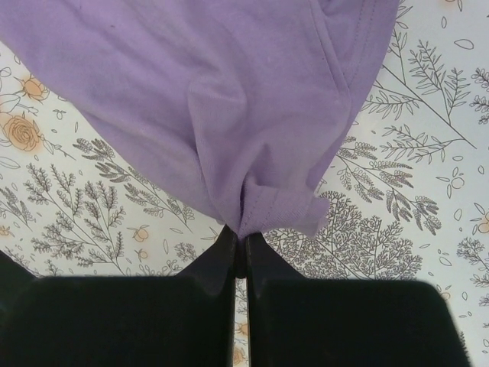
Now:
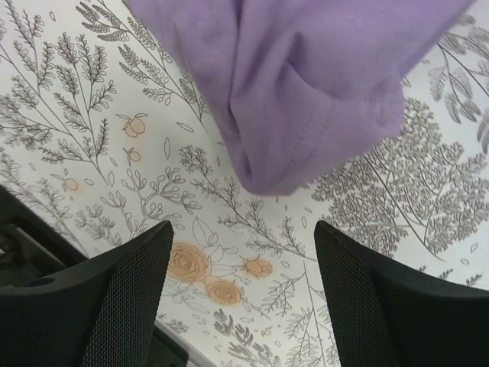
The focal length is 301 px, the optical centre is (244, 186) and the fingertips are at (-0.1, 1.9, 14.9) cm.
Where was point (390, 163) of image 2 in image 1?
[330, 236]
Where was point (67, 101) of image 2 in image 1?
[93, 223]
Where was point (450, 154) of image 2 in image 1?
[373, 224]
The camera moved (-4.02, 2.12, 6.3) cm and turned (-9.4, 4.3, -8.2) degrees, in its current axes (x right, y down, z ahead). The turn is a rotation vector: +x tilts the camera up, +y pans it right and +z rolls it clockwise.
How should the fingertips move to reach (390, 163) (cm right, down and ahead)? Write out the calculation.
Same point in image 1: (330, 236)
Lens distortion: small
With the camera's turn undone = (330, 236) rotated by (9.4, -4.3, 8.2) degrees = (301, 196)
Shift in x = 301 - 390 = -89 px
Pixels from centre = 301 - 244 = 57 px
Depth = (focal length * move right - pixels from centre * move ahead) / shift = (301 * (-4.02) - 57 * 6.3) / (-89) = (-1210.02 - 359.1) / (-89) = -1569.12 / (-89) = 17.6 cm
Right of the camera = (x - centre x) * depth / focal length = (390 - 244) * 17.6 / 301 = 8.5 cm
Down from the camera = (y - centre y) * depth / focal length = (163 - 186) * 17.6 / 301 = -1.3 cm
Offset = (right, down, depth) - fingertips = (8.5, -1.3, 17.6) - (-0.1, 1.9, 14.9) = (8.6, -3.2, 2.7) cm
Between the fingers? no
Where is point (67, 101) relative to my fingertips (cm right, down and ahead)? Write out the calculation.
Same point in image 1: (93, 223)
Lens distortion: small
With the camera's turn undone = (93, 223) rotated by (9.4, -4.3, 8.2) degrees = (63, 150)
Shift in y = 150 - 101 = 49 px
Pixels from centre = 150 - 186 = -36 px
Depth = (focal length * move down - pixels from centre * move ahead) / shift = (301 * 2.12 - (-36) * 6.3) / 49 = (638.12 - (-226.8)) / 49 = 864.92 / 49 = 17.7 cm
Right of the camera ≈ -10.6 cm
Down from the camera ≈ -5.1 cm
Offset = (right, down, depth) - fingertips = (-10.6, -5.1, 17.7) - (-0.1, 1.9, 14.9) = (-10.5, -7.0, 2.8) cm
Between the fingers? no
